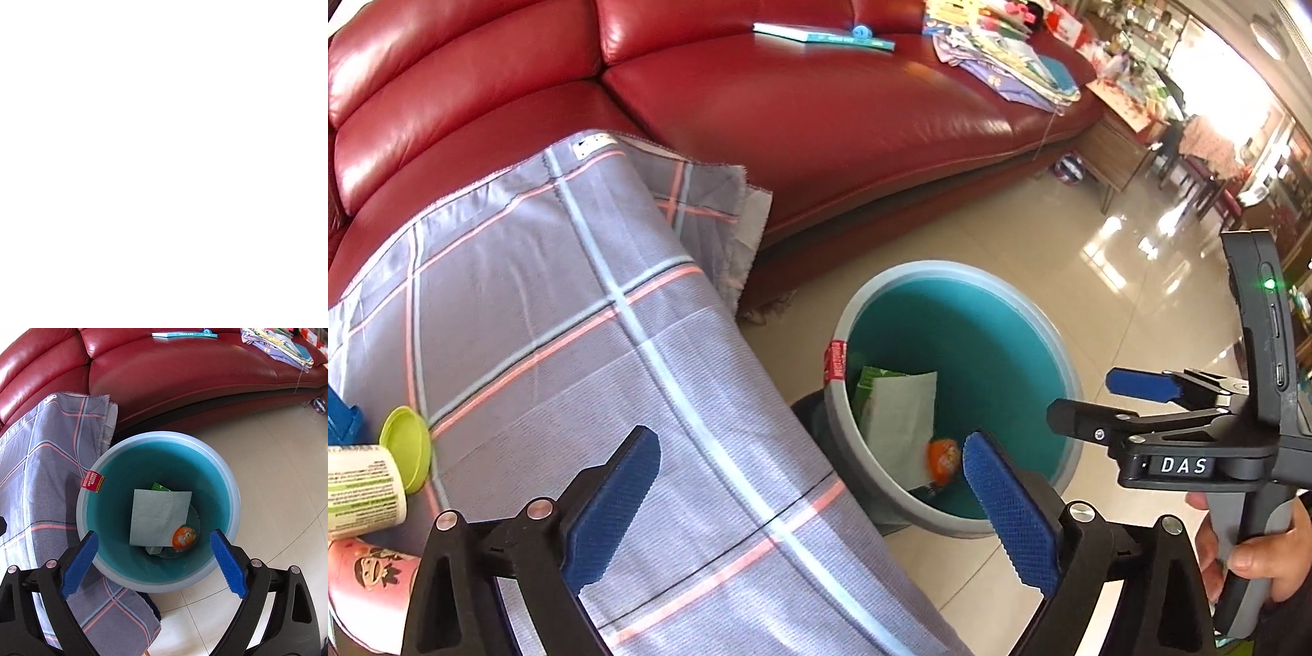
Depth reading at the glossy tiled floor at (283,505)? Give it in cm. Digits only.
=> 56.3
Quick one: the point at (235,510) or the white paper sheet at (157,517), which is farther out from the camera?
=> white paper sheet at (157,517)
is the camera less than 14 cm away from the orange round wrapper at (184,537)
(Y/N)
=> N
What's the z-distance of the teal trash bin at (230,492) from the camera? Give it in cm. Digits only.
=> 19.0
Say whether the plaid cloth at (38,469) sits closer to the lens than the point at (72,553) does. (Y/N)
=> N
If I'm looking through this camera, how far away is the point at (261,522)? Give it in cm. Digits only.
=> 55.7
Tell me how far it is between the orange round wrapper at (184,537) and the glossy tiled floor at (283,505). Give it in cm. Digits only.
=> 56.4
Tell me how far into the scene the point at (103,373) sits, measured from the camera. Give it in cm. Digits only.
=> 38.9
